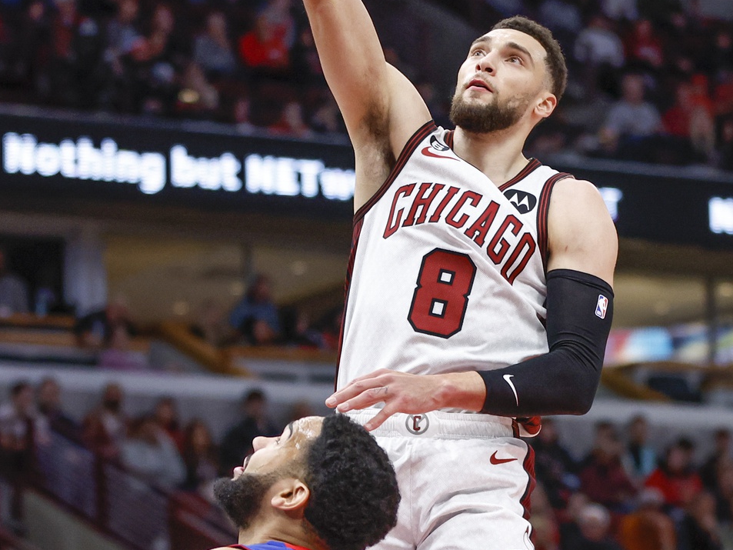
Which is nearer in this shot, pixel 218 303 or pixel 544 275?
pixel 544 275

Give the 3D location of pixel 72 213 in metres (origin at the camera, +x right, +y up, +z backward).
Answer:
(-2.85, 0.60, -19.60)

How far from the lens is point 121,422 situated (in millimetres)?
15264

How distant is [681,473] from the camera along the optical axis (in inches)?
666

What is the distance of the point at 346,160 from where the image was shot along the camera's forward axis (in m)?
18.3

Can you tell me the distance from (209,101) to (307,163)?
1.04 metres

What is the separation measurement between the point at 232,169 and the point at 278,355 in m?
1.71

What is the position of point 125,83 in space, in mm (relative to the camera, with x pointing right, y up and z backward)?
(-2108, 1681, -17595)

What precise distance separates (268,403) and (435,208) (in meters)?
12.1

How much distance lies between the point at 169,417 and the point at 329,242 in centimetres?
682

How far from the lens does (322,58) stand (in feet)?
15.8

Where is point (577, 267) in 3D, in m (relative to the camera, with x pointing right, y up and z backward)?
(0.49, 0.02, -4.59)

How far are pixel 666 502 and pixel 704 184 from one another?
449 centimetres

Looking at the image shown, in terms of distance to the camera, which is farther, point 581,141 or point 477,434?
point 581,141

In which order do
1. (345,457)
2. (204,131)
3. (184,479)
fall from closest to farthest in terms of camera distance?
(345,457) < (184,479) < (204,131)

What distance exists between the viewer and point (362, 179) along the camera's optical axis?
4.83m

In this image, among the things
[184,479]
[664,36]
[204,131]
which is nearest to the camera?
[184,479]

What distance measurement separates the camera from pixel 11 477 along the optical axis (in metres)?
14.6

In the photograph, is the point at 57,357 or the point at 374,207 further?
the point at 57,357

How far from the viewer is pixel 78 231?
20.6m

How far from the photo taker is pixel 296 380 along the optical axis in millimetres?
17992

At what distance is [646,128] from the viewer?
2000cm

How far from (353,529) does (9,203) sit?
1515 centimetres
